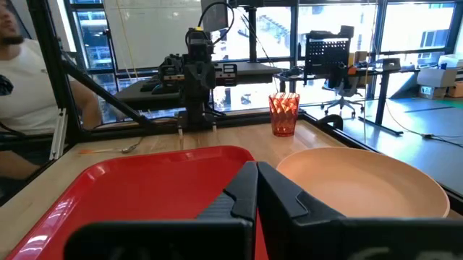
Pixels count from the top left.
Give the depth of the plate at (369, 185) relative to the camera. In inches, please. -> 16.9
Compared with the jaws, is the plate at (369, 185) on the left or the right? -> right
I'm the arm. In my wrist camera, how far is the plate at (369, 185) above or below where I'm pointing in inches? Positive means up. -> -7.4
